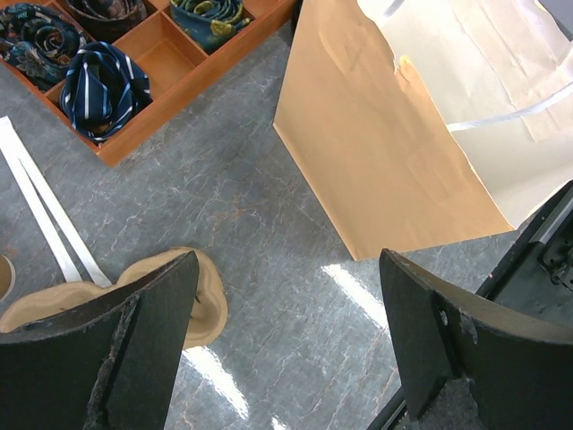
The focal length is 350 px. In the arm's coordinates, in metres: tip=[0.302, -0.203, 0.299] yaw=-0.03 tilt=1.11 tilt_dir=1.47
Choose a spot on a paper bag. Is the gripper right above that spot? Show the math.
Paper bag: at (398, 185)
Where the gripper would land: (256, 284)
Gap right in the picture: about 0.100 m
Gap up in the picture: about 0.068 m
Picture right, in the arm's axes = (cos(yaw), sin(yaw)) = (cos(-0.03), sin(-0.03)) = (1.000, -0.030)
Picture up, in the arm's axes = (-sin(yaw), cos(yaw)) = (0.030, 1.000)
Move = gap right * picture right + gap up * picture up = 0.100 * (1.000, -0.030) + 0.068 * (0.030, 1.000) = (0.102, 0.065) m
New position = tip + move = (0.302, -0.203) + (0.102, 0.065) = (0.404, -0.138) m
Length of the move = sqrt(0.102^2 + 0.065^2) = 0.121 m
Lined up (within 0.02 m)? 0.121 >= 0.02, so no
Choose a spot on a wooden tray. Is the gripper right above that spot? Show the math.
Wooden tray: at (172, 62)
Where the gripper would land: (256, 284)
Gap right in the picture: about -0.118 m
Gap up in the picture: about 0.284 m
Picture right, in the arm's axes = (cos(yaw), sin(yaw)) = (cos(-0.03), sin(-0.03)) = (1.000, -0.030)
Picture up, in the arm's axes = (-sin(yaw), cos(yaw)) = (0.030, 1.000)
Move = gap right * picture right + gap up * picture up = -0.118 * (1.000, -0.030) + 0.284 * (0.030, 1.000) = (-0.109, 0.288) m
New position = tip + move = (0.302, -0.203) + (-0.109, 0.288) = (0.193, 0.085) m
Length of the move = sqrt((-0.109)^2 + 0.288^2) = 0.308 m
Lined up (within 0.02 m)? 0.308 >= 0.02, so no
